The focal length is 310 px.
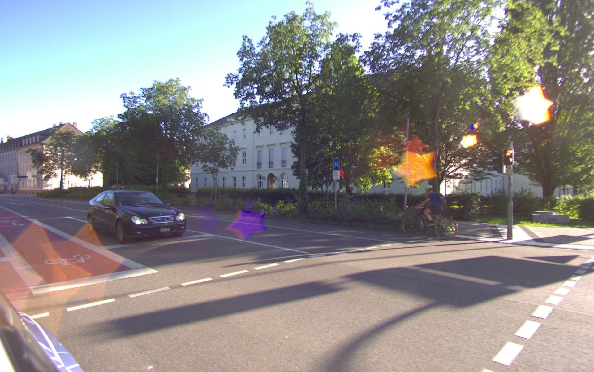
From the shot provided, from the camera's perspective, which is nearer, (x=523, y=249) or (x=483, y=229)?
(x=523, y=249)

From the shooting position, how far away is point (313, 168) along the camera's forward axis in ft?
80.1

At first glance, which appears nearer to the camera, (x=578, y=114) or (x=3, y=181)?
(x=578, y=114)

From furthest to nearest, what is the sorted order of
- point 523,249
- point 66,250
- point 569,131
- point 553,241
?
point 569,131 > point 553,241 > point 523,249 > point 66,250

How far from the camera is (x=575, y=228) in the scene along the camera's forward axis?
13.5 m

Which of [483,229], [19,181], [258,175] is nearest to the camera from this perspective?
[483,229]

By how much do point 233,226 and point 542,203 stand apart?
62.3 ft

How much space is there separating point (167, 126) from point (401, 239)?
25425mm

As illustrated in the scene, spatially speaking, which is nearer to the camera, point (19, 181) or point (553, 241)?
point (553, 241)

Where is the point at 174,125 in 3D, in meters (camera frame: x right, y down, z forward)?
(-9.96, -4.85, 26.00)

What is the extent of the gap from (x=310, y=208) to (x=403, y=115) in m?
6.94

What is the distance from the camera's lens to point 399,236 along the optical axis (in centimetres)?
1050

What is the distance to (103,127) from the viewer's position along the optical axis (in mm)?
35573

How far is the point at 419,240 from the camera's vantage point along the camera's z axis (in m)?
9.64

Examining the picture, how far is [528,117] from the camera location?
69.9 feet

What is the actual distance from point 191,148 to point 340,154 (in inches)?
518

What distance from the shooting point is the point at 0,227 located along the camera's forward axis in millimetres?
11734

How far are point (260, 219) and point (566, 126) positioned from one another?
64.5ft

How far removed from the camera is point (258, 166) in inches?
1976

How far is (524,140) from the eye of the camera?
67.3ft

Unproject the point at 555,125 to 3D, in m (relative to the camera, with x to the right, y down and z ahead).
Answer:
(16.68, -3.64, 19.54)

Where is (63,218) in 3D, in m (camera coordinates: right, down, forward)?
(-11.36, 1.59, 15.35)

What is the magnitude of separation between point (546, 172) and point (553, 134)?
2708mm
